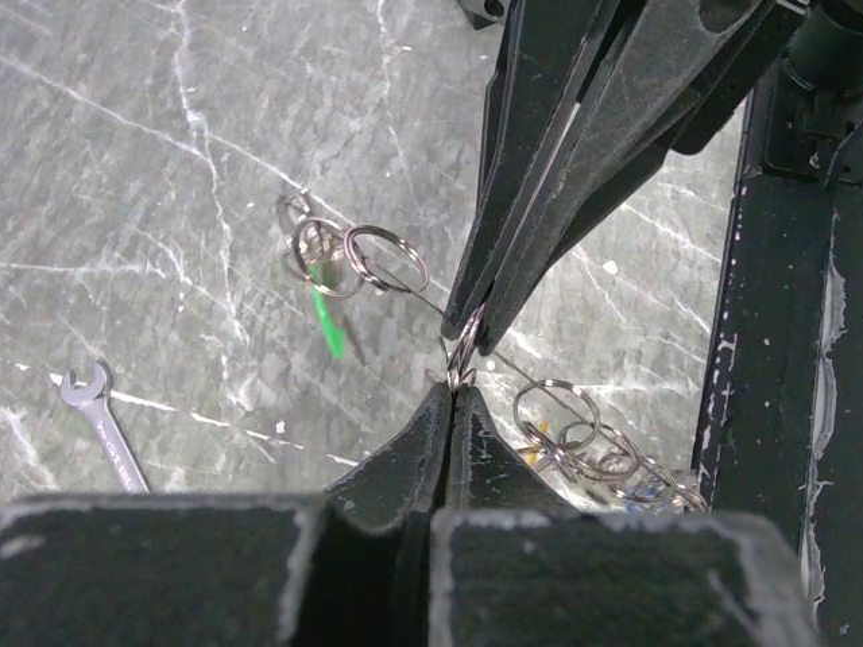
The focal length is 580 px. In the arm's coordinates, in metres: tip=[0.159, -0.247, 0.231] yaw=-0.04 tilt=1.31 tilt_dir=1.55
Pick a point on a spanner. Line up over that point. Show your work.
Spanner: pixel (89, 398)
Where the gripper would land: (503, 506)
Offset right in the image ≈ -0.277 m
Offset up in the image ≈ 0.068 m
Image right, in the arm's axes = (cos(yaw), sin(yaw)) = (cos(-0.04), sin(-0.04)) = (0.999, -0.040)
Image up, in the arm's axes = (-sin(yaw), cos(yaw)) = (0.040, 0.999)
Move = offset right · image right + offset up · image up = -0.277 · (0.999, -0.040) + 0.068 · (0.040, 0.999) = (-0.274, 0.079) m
Target = tip + move = (0.159, -0.247) + (-0.274, 0.079) = (-0.115, -0.168) m
Length of the move = √((-0.274)² + 0.079²) = 0.285 m
Lined up to begin with (within 0.02 m)? 0.285 ≥ 0.02, so no
